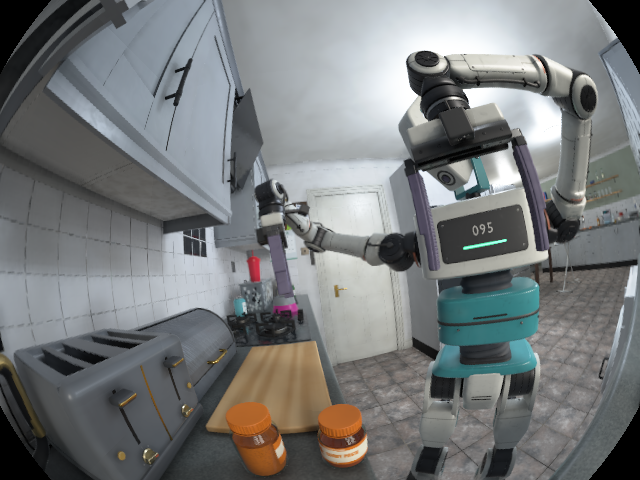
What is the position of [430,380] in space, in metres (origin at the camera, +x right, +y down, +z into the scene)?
(0.344, 0.438, 0.517)

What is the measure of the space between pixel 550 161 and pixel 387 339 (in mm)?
4712

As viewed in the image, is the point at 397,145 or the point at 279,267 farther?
the point at 397,145

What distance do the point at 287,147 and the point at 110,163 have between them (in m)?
1.941

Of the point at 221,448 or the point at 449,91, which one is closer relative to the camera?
the point at 449,91

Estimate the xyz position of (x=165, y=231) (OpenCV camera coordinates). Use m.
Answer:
(-0.650, -0.036, 0.753)

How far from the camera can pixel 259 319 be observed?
1222 mm

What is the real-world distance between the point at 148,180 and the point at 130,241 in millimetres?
274

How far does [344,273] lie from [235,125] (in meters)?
1.887

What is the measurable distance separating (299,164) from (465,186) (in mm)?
1960

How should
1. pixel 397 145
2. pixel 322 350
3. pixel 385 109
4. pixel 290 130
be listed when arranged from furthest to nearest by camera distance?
pixel 397 145, pixel 290 130, pixel 385 109, pixel 322 350

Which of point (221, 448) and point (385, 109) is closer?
point (221, 448)

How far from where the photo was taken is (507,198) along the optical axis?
326 mm

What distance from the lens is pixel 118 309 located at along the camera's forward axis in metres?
0.423

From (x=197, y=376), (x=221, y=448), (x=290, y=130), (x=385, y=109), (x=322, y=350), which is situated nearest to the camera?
(x=221, y=448)

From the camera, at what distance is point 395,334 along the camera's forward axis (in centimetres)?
237.3

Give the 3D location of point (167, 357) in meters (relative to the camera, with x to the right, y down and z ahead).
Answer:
(-0.252, 0.195, 0.260)

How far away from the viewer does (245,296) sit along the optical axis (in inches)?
57.73

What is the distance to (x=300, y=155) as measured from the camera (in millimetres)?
2275

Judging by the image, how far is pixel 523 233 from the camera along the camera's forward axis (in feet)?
0.997

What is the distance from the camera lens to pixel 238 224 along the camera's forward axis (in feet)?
4.600

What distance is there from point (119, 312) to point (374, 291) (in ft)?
7.787

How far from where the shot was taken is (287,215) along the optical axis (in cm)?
59.9
